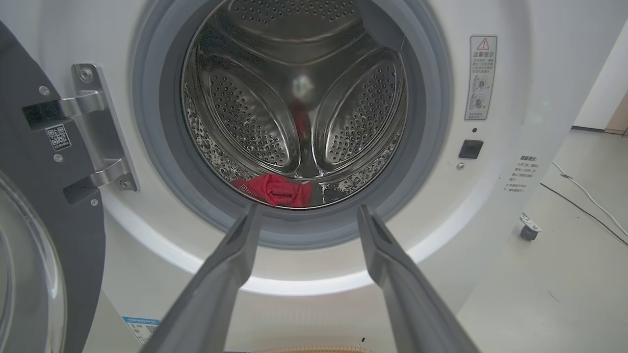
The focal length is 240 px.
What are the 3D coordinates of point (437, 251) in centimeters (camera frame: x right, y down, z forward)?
(15.8, 10.3, 30.6)

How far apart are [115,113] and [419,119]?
307 millimetres

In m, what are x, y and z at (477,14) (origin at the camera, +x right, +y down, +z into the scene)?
(0.139, -0.133, 0.198)

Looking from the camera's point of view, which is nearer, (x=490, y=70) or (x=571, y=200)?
(x=490, y=70)

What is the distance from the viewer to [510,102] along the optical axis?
228mm

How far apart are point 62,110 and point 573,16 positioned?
432mm

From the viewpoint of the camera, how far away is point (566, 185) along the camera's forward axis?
1272 mm

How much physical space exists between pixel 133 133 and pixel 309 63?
33.7 centimetres

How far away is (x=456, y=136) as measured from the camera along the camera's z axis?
253 millimetres

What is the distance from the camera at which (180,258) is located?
31.7 cm

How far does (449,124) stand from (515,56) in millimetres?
78

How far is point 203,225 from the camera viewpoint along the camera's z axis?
30.8 cm

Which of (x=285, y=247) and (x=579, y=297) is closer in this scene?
(x=285, y=247)

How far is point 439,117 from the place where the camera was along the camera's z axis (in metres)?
0.239

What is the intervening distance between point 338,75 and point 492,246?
1.283 feet

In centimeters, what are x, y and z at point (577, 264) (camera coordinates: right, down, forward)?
(86.3, 30.6, 74.4)

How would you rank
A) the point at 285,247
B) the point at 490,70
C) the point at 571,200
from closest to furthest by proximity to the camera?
the point at 490,70, the point at 285,247, the point at 571,200

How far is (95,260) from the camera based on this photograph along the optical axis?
0.761 ft

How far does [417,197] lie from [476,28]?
0.179 meters

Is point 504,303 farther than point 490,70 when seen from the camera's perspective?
Yes

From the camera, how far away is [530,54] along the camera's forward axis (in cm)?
20.0

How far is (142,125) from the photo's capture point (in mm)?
240

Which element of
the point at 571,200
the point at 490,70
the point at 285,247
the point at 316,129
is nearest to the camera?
the point at 490,70
